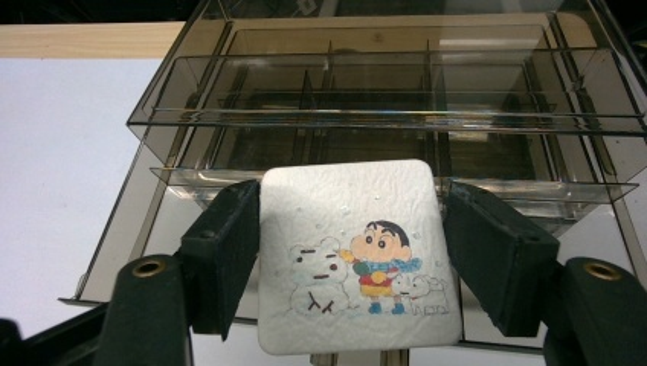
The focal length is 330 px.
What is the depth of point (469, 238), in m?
0.08
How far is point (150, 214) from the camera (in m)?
0.16
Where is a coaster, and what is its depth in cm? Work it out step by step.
Pixel: (357, 288)
Endpoints: (260, 263), (446, 251)
Apparent span = sqrt((446 - 260)^2 + (263 - 251)^2) = 186 px
Actual span: about 4.8 cm
Depth = focal length * actual span / apparent span = 330 * 4.8 / 186 = 8.5 cm
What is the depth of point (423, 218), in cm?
8.8
